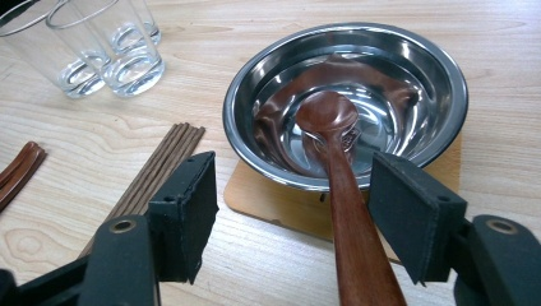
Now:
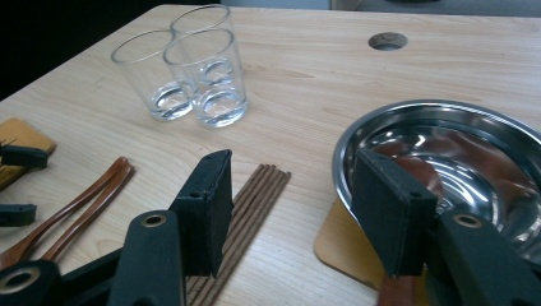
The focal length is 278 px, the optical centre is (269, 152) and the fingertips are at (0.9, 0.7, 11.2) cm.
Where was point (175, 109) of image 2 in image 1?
[90, 83]
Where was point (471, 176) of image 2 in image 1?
[369, 95]
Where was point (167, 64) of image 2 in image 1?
[53, 30]
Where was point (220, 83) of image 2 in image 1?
[133, 50]
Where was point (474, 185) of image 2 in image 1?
[373, 103]
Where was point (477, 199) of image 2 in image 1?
[379, 116]
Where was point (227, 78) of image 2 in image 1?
[141, 43]
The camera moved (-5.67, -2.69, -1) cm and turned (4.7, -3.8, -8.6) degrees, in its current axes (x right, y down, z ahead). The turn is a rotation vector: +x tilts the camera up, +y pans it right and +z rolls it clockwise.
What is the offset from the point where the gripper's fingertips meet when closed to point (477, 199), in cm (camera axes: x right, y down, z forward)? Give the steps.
Same point in image 1: (379, 116)
Lens distortion: small
Without the rotation = (379, 116) rotated by (-4.7, 3.8, 8.6) degrees = (403, 157)
Parallax in x = 403 − 477 = -74 px
Pixels from centre = 403 − 269 = 134 px
Depth = (focal length × move right − pixels from centre × move ahead) ÷ parallax = (278 × (-5.67) − 134 × (-1)) ÷ (-74) = (-1576.26 − (-134)) ÷ (-74) = -1442.26 ÷ (-74) = 19.5 cm
Right of the camera = (x − centre x) × depth ÷ focal length = (477 − 269) × 19.5 ÷ 278 = 14.6 cm
Down from the camera = (y − centre y) × depth ÷ focal length = (199 − 152) × 19.5 ÷ 278 = 3.3 cm
Offset = (right, down, depth) − fingertips = (14.6, 3.3, 19.5) − (0.9, 0.7, 11.2) = (13.7, 2.6, 8.3) cm
Between the fingers? no
